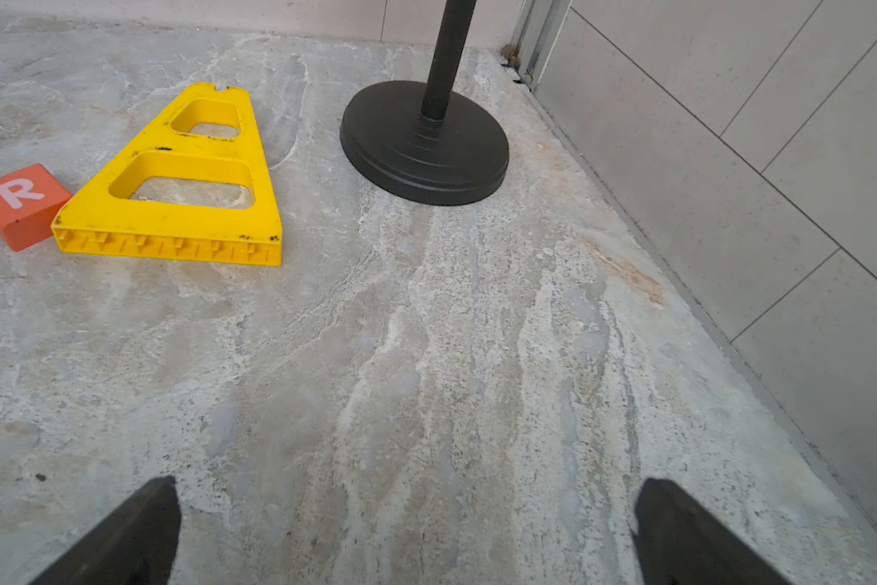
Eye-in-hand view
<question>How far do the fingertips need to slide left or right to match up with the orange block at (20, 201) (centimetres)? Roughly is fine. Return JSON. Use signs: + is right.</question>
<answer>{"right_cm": -18}</answer>
